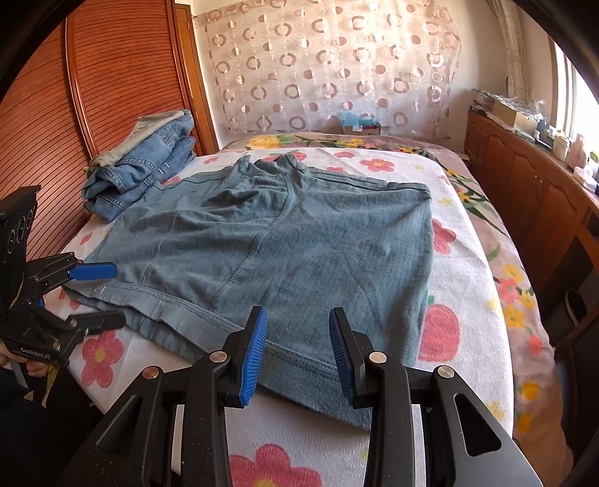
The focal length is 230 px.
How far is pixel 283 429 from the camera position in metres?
0.104

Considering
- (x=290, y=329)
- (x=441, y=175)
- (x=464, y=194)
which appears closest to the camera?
(x=290, y=329)

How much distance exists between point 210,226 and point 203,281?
0.077 metres

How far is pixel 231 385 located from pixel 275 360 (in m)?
0.068

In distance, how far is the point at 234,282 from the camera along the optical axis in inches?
7.04

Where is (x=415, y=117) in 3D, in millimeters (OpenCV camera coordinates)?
(997, -1172, 1508)

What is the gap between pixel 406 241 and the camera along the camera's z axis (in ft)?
0.617

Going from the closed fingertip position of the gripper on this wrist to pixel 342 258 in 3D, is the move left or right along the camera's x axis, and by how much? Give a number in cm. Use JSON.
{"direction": "right", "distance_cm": 3.5}

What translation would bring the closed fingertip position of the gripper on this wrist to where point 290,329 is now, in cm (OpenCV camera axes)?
(-0.6, 1.1, 1.7)

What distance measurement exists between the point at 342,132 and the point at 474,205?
1444 mm

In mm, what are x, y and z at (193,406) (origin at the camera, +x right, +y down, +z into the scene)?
(-30, 44, 52)

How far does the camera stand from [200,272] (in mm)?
192

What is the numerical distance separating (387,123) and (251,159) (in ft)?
5.894

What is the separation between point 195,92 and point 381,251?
2.367m

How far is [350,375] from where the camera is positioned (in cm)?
7.1

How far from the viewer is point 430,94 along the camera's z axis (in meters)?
1.316

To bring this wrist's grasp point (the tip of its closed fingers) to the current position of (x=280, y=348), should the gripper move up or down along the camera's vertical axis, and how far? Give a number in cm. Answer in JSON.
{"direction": "down", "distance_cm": 2.1}

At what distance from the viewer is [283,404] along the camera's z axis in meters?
0.116

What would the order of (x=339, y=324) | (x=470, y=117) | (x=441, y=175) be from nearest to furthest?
(x=339, y=324)
(x=441, y=175)
(x=470, y=117)

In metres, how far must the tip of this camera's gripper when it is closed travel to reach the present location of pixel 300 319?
0.022

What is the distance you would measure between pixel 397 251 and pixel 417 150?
3.951 feet

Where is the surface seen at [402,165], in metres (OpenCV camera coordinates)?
(0.165, -0.142, 0.318)

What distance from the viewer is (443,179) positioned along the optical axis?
27.7 centimetres

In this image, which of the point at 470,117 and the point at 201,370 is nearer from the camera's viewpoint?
the point at 201,370

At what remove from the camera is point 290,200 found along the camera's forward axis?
0.850ft

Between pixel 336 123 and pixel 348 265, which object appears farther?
pixel 336 123
